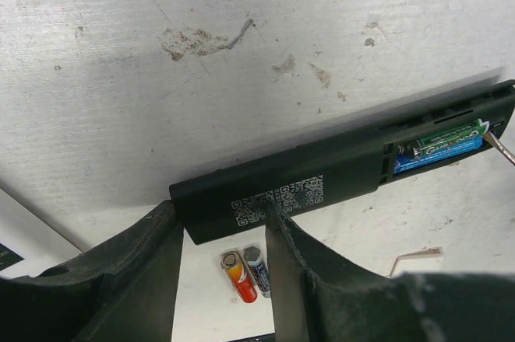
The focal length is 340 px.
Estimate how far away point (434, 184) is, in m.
0.185
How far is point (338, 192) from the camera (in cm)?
15.1
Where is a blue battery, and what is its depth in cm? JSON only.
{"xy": [407, 164], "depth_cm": 14.9}
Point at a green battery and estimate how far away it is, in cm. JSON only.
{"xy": [421, 147], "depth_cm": 14.3}
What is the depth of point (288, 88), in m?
0.131
